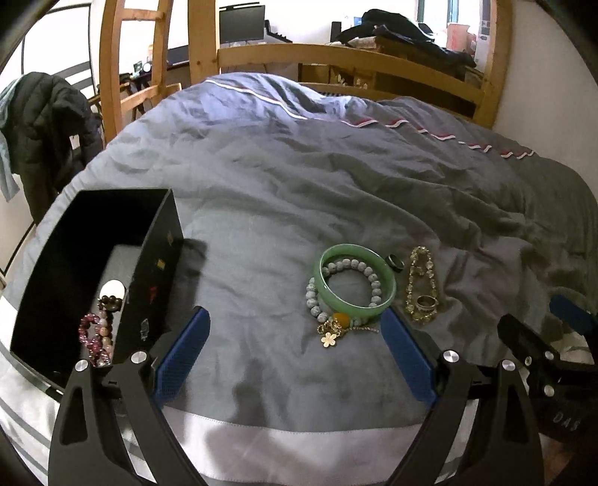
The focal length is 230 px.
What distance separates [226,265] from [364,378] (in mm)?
145

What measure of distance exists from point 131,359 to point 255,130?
0.373 metres

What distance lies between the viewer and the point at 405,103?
0.455 metres

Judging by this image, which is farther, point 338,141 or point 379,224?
point 338,141

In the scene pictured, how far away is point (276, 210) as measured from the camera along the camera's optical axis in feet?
0.731

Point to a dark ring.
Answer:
(396, 261)

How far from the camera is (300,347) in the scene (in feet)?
0.505

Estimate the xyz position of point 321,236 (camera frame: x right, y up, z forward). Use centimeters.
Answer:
(2.3, 1.2, 21.7)

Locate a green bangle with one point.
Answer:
(357, 278)

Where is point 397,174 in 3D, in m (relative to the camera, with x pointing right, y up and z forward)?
(0.126, 0.093, 0.259)

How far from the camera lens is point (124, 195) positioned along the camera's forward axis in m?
0.161

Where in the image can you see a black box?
[75,243]

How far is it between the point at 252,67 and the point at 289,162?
1.754 m

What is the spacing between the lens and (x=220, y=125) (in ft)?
1.048

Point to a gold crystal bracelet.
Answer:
(421,284)

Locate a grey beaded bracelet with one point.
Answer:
[312, 293]

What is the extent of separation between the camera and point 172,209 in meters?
0.176

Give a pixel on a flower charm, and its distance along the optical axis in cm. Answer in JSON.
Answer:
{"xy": [329, 339], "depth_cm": 15.8}

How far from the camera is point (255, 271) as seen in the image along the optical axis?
0.194 m

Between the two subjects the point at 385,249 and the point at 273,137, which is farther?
the point at 273,137

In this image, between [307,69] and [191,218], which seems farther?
[307,69]

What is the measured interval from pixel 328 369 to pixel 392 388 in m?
0.050

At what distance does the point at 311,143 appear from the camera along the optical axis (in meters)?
0.332
